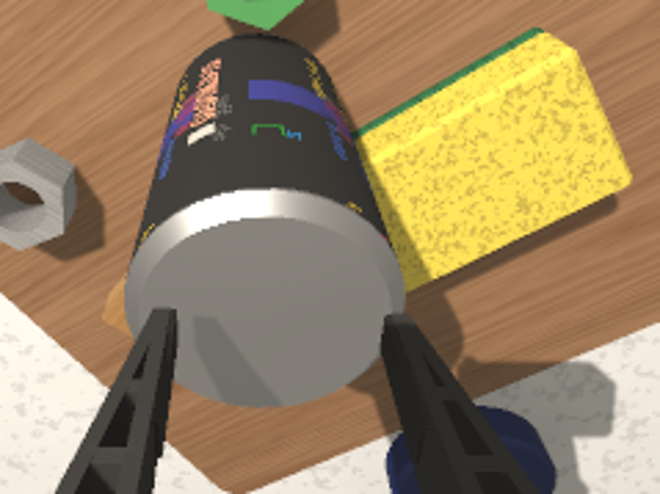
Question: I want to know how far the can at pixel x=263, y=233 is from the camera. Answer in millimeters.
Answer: Roughly 126 mm from the viewpoint.

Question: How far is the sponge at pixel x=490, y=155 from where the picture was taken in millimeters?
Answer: 230 mm.

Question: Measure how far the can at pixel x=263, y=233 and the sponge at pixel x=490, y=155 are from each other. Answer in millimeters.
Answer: Approximately 131 mm.

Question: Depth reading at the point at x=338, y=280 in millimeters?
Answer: Roughly 136 mm from the viewpoint.

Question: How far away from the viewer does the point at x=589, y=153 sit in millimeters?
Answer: Estimated at 235 mm.

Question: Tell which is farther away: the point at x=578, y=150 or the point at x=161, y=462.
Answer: I think the point at x=161, y=462.

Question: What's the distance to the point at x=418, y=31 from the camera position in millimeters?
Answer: It's about 227 mm away.

